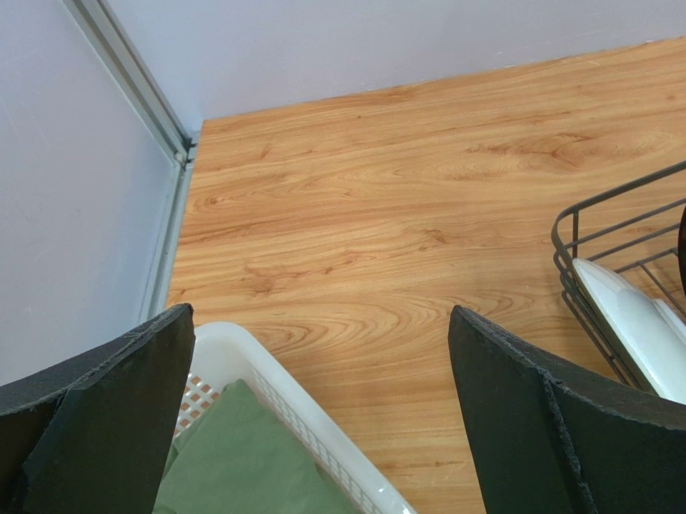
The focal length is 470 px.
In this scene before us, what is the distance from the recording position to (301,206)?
0.524m

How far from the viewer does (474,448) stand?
4.89 inches

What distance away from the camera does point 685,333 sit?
237mm

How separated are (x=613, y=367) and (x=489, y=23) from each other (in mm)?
401

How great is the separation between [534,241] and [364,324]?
18.0 centimetres

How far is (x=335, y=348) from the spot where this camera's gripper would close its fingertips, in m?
0.284

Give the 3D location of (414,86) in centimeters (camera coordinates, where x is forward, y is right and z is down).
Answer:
(59.9, 9.0, -21.9)

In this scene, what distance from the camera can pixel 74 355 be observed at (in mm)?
420

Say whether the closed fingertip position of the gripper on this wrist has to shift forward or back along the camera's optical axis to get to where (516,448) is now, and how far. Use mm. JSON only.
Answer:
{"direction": "back", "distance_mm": 51}

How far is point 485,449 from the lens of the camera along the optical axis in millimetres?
116

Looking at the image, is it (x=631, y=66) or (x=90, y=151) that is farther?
(x=631, y=66)

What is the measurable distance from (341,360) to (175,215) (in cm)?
31.3

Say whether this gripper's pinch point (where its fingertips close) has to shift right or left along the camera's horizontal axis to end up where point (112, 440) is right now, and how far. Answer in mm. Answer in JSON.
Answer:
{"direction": "left", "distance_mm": 39}

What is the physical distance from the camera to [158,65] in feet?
1.866

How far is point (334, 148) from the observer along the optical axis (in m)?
0.564

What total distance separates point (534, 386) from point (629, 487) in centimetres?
2.8

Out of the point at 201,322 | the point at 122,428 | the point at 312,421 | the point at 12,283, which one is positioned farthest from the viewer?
the point at 201,322

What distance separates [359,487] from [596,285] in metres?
0.173

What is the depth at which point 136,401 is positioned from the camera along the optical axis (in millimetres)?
101

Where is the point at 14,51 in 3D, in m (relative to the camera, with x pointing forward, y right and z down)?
(0.399, -0.294, -0.185)

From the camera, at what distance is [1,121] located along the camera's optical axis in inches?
14.79

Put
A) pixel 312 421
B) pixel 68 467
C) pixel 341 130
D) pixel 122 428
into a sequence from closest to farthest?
pixel 68 467
pixel 122 428
pixel 312 421
pixel 341 130

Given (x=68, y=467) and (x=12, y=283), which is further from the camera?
(x=12, y=283)

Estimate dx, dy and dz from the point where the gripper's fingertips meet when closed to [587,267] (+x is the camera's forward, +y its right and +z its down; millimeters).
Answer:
(114, 143, -15)

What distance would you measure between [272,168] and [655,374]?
1.486ft

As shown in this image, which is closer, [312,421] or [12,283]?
[312,421]

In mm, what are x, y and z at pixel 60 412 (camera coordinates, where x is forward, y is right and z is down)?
(71, -45, 25)
